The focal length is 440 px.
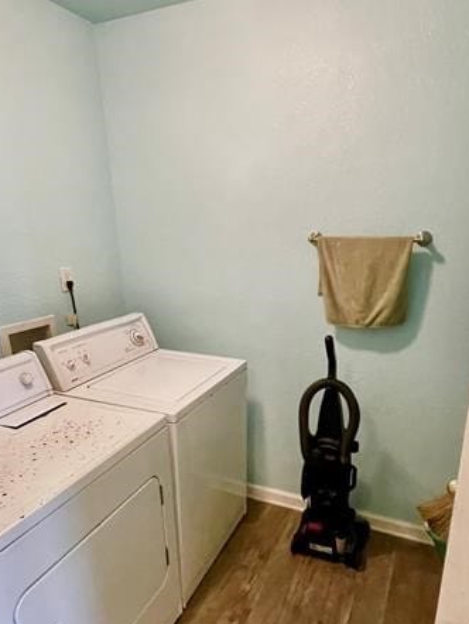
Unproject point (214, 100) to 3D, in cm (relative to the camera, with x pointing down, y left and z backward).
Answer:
(-99, 9, -225)

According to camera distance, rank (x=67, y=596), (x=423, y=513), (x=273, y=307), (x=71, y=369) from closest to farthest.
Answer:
(x=67, y=596), (x=423, y=513), (x=71, y=369), (x=273, y=307)

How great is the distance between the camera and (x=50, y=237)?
2210 millimetres

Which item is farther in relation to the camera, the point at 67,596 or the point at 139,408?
the point at 139,408

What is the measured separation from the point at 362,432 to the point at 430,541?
2.12 ft

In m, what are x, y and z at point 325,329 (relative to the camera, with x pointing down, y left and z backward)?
(0.10, -0.46, -2.20)

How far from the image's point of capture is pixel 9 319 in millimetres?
2006

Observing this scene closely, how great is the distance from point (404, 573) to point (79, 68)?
114 inches

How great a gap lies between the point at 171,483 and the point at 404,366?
1198 mm

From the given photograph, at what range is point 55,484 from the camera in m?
1.15

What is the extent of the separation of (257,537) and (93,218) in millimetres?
1892

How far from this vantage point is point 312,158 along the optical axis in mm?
2098

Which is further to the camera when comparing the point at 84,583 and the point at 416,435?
the point at 416,435

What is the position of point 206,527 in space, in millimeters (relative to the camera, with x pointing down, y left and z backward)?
(969, 122, -1881)

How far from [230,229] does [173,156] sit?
0.49m

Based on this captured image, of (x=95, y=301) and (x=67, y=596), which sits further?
(x=95, y=301)

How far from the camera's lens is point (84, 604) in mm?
1203

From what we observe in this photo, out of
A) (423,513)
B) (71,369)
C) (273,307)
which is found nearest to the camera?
(423,513)

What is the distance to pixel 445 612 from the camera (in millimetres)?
496

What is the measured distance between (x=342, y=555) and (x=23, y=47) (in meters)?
2.69

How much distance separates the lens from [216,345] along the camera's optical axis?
2.47 m

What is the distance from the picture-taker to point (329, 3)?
197 centimetres

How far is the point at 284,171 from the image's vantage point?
2.16 m
